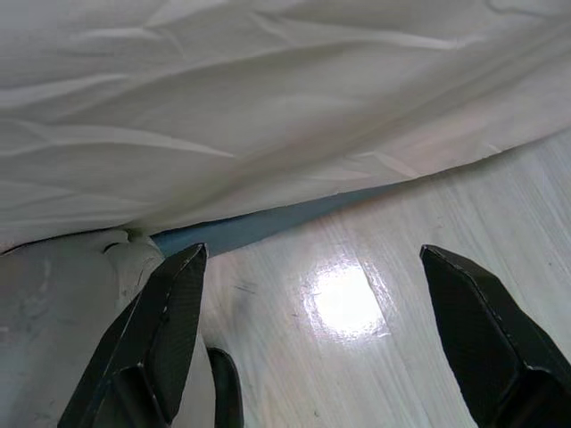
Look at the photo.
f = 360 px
(1) If you measured straight from the pale wood floor at (376, 338) to the spot at pixel (163, 292) with a ruler, what would you get?
Solution: 17.7 inches.
(2) When you look at this picture and think about how far things are from the camera, which would you say is nearer, the spot at pixel (163, 292) or the pale wood floor at (376, 338)?
Solution: The spot at pixel (163, 292).
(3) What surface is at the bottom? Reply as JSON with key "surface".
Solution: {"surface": "pale, shiny wood-look floor"}
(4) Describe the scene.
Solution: A wrinkled, off-white cloth hangs across the top of the view, above a glossy, pale wood-look floor with a bright reflection on it. Two black gripper fingers reach in from the lower left and lower right. At the lower left is a pale grey-beige shape with a dark, rounded item beside it.
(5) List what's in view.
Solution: Off-white cloth, pale floor, black gripper fingers, pale grey-beige shape, dark rounded item
(6) What's the camera's distance to the spot at pixel (365, 394)?
Solution: 18.3 inches.
(7) Which one is closer to the lens, the spot at pixel (223, 365) or the spot at pixel (447, 311), in this image?
Solution: The spot at pixel (447, 311).
